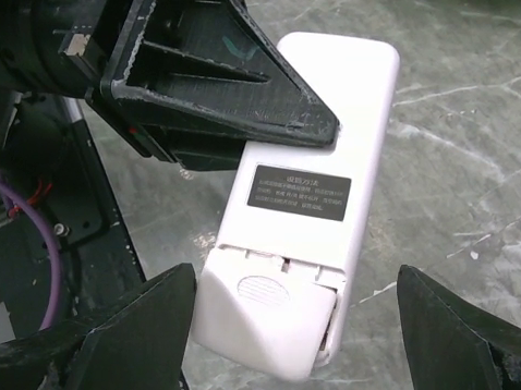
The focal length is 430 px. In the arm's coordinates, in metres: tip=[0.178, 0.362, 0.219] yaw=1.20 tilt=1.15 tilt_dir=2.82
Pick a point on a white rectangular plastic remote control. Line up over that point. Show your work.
White rectangular plastic remote control: pixel (278, 272)
Going straight down, the gripper lands at: (295, 276)
Offset right in the picture ≈ -0.006 m
Offset up in the picture ≈ 0.002 m
Picture right, in the arm's axes = (cos(yaw), sin(yaw)) = (cos(1.20), sin(1.20)) = (0.362, 0.932)
Picture up, in the arm's axes = (-sin(yaw), cos(yaw)) = (-0.932, 0.362)
Move = offset right × picture right + offset up × picture up = -0.006 × (0.362, 0.932) + 0.002 × (-0.932, 0.362) = (-0.004, -0.005) m
New position = tip + move = (0.178, 0.362) + (-0.004, -0.005) = (0.174, 0.357) m
Length of the move = √((-0.004)² + (-0.005)²) = 0.006 m
Already lined up (within 0.02 m)? 0.006 < 0.02, so yes
